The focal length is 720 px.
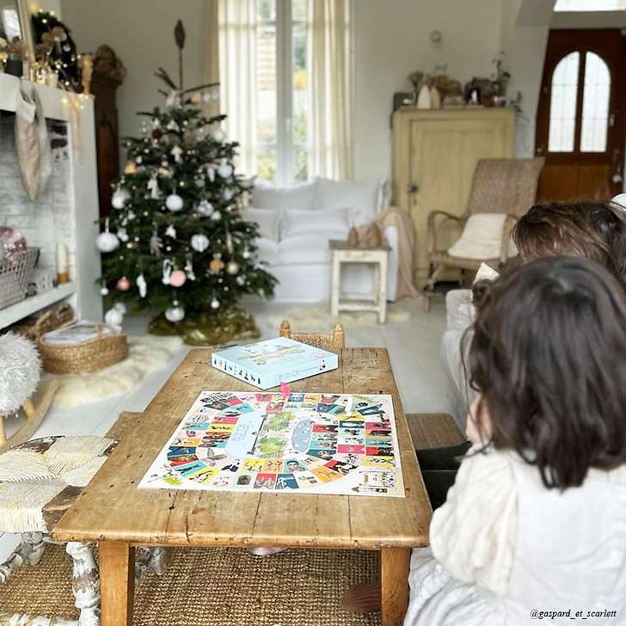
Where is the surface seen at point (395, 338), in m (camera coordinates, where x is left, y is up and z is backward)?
(-0.53, -0.16, -4.59)

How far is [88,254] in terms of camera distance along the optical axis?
14.2ft

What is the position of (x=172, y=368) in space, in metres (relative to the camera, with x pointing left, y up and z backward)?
(0.76, -0.30, -3.89)

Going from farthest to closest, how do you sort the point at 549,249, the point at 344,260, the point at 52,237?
the point at 344,260 > the point at 52,237 > the point at 549,249

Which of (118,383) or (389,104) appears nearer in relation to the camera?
(118,383)

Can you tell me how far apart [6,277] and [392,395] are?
2290 millimetres

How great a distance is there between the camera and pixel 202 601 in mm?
1815

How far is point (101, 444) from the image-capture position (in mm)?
1946

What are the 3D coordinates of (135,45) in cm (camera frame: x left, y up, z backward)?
(163, 245, -662)

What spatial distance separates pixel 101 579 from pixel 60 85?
133 inches

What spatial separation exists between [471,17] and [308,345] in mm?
5180

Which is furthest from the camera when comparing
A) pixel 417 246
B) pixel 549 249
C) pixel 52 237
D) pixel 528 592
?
pixel 417 246

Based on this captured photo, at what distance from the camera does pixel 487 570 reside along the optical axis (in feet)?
3.43

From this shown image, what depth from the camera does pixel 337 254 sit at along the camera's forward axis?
502 centimetres

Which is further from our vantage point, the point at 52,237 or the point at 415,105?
the point at 415,105

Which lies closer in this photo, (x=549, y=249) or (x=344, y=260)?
(x=549, y=249)

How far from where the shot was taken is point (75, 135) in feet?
13.4

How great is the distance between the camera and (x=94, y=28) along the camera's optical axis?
6566mm

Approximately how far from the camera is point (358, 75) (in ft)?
21.6

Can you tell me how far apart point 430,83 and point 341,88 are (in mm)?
873

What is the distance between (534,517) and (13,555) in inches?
59.9

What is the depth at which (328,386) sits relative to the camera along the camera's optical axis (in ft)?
6.15

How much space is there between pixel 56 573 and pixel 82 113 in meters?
3.02
